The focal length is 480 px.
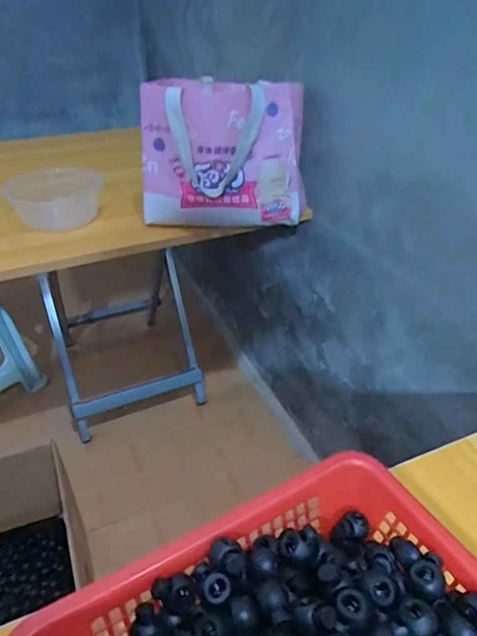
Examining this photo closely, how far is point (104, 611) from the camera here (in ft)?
0.773

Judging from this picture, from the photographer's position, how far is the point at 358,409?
81.5 cm

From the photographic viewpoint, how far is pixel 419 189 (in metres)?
0.595

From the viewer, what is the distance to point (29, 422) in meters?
1.078

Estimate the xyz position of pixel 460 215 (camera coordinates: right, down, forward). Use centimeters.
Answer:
(25.2, -11.7, 54.4)

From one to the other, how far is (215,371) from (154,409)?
0.183 metres

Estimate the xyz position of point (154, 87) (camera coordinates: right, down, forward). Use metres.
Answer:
(-0.113, -0.308, 0.640)

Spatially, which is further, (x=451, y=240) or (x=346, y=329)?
(x=346, y=329)

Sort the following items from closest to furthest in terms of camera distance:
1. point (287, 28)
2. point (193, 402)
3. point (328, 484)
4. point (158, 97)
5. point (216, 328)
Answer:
point (328, 484) → point (158, 97) → point (287, 28) → point (193, 402) → point (216, 328)

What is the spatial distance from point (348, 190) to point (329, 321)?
0.231 meters

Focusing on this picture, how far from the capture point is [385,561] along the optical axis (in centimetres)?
25.7

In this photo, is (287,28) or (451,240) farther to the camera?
(287,28)

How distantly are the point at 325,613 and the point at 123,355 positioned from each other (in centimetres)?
110.7

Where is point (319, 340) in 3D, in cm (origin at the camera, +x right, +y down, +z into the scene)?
(15.0, 4.2, 88.5)

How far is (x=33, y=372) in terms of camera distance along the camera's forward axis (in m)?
1.084

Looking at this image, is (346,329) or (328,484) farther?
(346,329)

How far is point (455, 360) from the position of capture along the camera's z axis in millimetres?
582

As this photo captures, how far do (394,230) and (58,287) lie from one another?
838 millimetres

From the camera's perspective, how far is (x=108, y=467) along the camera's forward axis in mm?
977

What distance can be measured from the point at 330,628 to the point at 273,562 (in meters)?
0.043

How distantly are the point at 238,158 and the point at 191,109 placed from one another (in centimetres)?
9.0

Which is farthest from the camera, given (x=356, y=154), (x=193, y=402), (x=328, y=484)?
(x=193, y=402)

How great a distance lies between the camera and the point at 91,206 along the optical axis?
792mm
